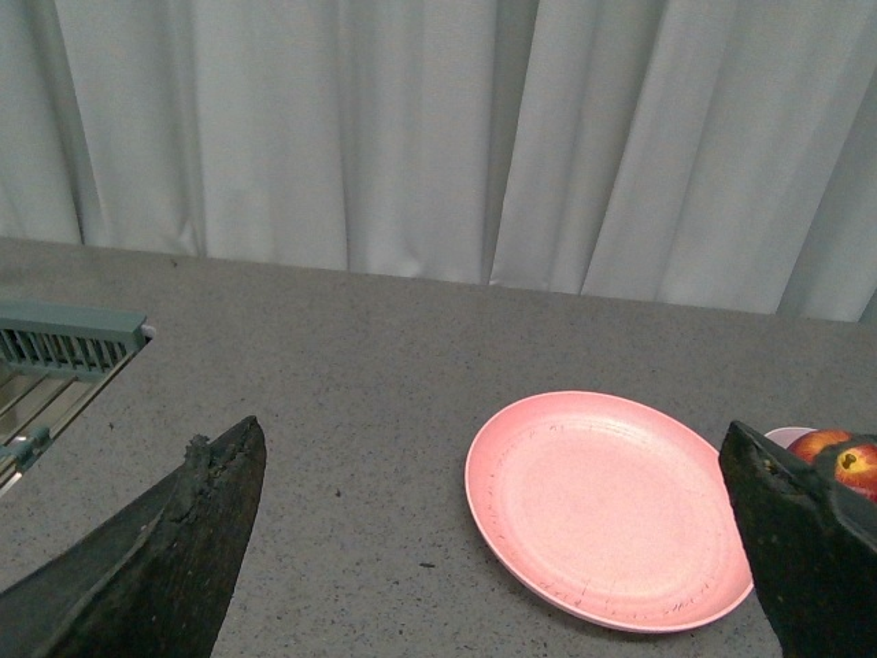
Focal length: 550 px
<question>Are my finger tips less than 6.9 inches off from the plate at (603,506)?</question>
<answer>no</answer>
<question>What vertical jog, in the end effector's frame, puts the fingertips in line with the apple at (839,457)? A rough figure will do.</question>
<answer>down 9 inches</answer>
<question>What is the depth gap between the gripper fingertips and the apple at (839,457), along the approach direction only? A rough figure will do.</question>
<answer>9 inches</answer>
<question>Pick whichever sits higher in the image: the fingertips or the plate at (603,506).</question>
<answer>the fingertips</answer>
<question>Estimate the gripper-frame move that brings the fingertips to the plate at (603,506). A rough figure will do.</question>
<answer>right 5 inches, down 11 inches, forward 9 inches</answer>
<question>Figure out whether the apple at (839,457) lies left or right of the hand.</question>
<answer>right</answer>
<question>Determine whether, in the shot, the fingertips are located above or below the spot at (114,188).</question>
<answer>below</answer>
